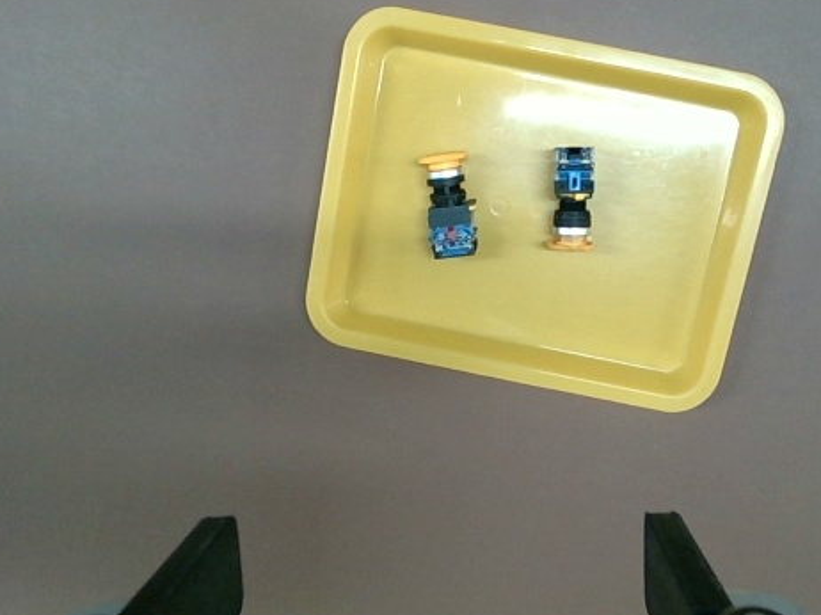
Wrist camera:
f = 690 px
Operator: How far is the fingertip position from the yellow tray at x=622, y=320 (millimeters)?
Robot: About 417mm.
